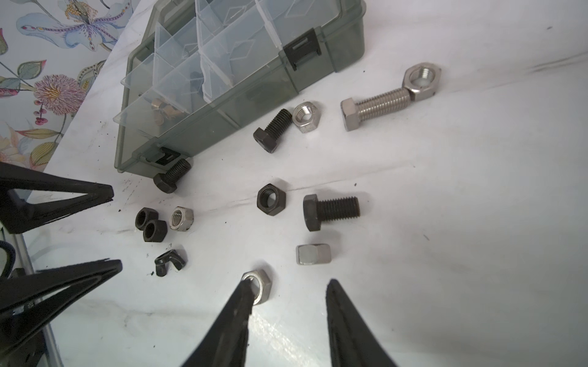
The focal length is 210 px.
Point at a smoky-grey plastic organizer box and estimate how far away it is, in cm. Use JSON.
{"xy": [225, 57], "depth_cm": 22.4}
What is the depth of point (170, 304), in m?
0.21
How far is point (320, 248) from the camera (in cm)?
14.2
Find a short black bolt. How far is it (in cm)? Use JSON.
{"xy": [340, 208], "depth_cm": 14.9}
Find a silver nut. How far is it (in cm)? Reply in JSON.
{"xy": [423, 75], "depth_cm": 16.0}
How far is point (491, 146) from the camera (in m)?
0.14
